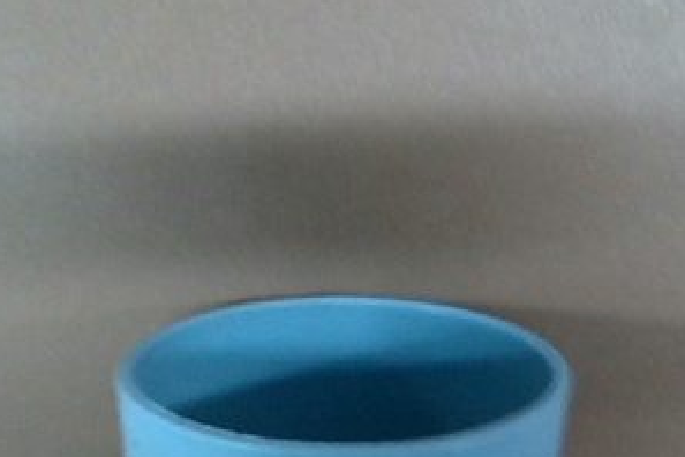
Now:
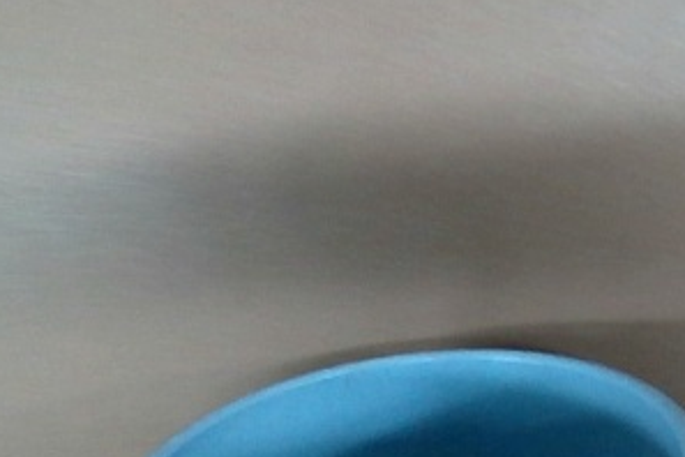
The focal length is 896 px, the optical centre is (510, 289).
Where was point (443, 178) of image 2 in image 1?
[260, 109]
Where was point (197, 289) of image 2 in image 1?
[37, 192]
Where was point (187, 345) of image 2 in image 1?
[26, 241]
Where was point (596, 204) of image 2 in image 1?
[387, 140]
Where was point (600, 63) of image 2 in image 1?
[395, 22]
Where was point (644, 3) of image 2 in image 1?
out of view
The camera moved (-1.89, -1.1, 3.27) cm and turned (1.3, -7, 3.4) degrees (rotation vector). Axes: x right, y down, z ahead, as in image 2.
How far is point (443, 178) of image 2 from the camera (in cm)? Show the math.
Match in image 1: (260, 109)
Lens distortion: small
Without the rotation = (260, 109) rotated by (-1.3, 7, -3.4) degrees = (366, 146)
Shift in x = 366 - 443 = -77 px
Pixels from centre = 366 - 510 = -144 px
Depth = (focal length × move right - pixels from centre × move ahead) / shift = (896 × (-1.89) - (-144) × 3.27) / (-77) = (-1693.44 - (-470.88)) / (-77) = -1222.56 / (-77) = 15.9 cm
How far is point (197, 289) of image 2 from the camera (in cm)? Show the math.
Match in image 1: (37, 192)
Lens distortion: small
Without the rotation = (37, 192) rotated by (-1.3, 7, -3.4) degrees = (166, 241)
Shift in y = 241 - 289 = -48 px
Pixels from centre = 241 - 289 = -48 px
Depth = (focal length × move down - pixels from centre × move ahead) / shift = (896 × (-1.1) - (-48) × 3.27) / (-48) = (-985.6 - (-156.96)) / (-48) = -828.64 / (-48) = 17.3 cm
